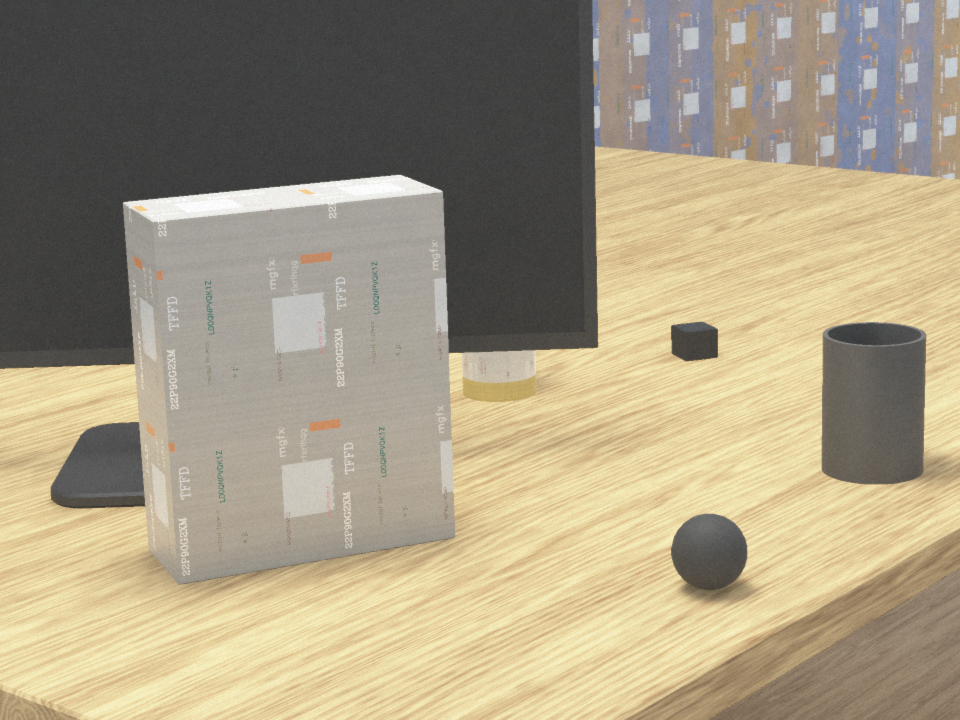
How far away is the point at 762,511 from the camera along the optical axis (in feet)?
4.300

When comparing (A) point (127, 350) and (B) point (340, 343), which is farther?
(A) point (127, 350)

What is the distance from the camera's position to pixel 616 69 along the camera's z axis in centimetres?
533.2

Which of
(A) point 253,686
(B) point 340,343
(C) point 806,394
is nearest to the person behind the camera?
(A) point 253,686

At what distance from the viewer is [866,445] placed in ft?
4.430

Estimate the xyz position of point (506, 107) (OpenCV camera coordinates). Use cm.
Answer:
(1.7, -16.6, 137.8)

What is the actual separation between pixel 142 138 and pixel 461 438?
1.012 feet

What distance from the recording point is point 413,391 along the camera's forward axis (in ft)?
4.090

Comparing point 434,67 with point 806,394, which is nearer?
point 434,67

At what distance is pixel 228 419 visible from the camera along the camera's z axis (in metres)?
1.204

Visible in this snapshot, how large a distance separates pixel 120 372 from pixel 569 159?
0.488 m

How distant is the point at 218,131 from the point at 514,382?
32.4 cm

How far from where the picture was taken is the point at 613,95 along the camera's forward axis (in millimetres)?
5342

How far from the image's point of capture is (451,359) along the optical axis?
1705 mm

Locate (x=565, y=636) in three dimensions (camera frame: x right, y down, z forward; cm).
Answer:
(4.6, 14.7, 112.1)

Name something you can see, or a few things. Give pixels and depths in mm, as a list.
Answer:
- mug (873, 402): 1342 mm
- block (694, 341): 1672 mm

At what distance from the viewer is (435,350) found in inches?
49.08

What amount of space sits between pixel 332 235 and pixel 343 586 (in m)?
0.201
